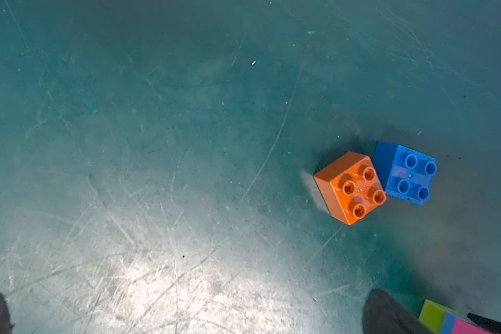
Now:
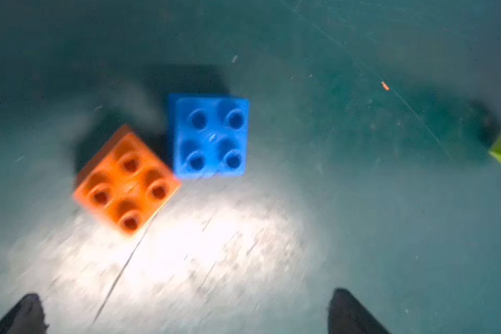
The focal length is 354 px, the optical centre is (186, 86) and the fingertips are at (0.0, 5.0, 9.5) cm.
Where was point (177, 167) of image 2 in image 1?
[388, 187]
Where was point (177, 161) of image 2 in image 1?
[388, 183]
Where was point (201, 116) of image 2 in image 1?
[412, 159]
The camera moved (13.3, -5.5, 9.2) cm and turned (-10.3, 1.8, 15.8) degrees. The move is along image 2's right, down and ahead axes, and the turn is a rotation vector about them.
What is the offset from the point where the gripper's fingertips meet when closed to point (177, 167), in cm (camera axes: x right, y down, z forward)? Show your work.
Match in image 1: (388, 187)
Lens distortion: small
With the camera's turn undone = (388, 187) rotated by (10.3, -1.8, -15.8) degrees = (380, 66)
Disparity in x = 380 - 177 = 203 px
Pixels from centre = 380 - 186 = 194 px
Depth = (focal length · move right - pixels from centre · move ahead) / disparity = (354 · 13.3 - 194 · 9.2) / 203 = (4708.2 - 1784.8) / 203 = 2923.4 / 203 = 14.4 cm
Right of the camera ≈ -0.3 cm
Down from the camera ≈ 3.1 cm
From the fingertips = (right, down, depth) - fingertips = (-0.3, 3.1, 14.4) - (0.0, 5.0, 9.5) = (-0.3, -1.9, 4.9) cm
Is that point where the fingertips would close? no
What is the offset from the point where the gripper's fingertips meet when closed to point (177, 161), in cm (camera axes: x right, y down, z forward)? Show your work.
Match in image 1: (388, 183)
Lens distortion: small
With the camera's turn undone = (388, 183) rotated by (10.3, -1.8, -15.8) degrees = (380, 62)
Disparity in x = 380 - 177 = 203 px
Pixels from centre = 380 - 186 = 194 px
Depth = (focal length · move right - pixels from centre · move ahead) / disparity = (354 · 13.3 - 194 · 9.2) / 203 = (4708.2 - 1784.8) / 203 = 2923.4 / 203 = 14.4 cm
Right of the camera ≈ -0.4 cm
Down from the camera ≈ 2.8 cm
From the fingertips = (right, down, depth) - fingertips = (-0.4, 2.8, 14.4) - (0.0, 5.0, 9.5) = (-0.4, -2.2, 4.9) cm
Is that point where the fingertips would close? no
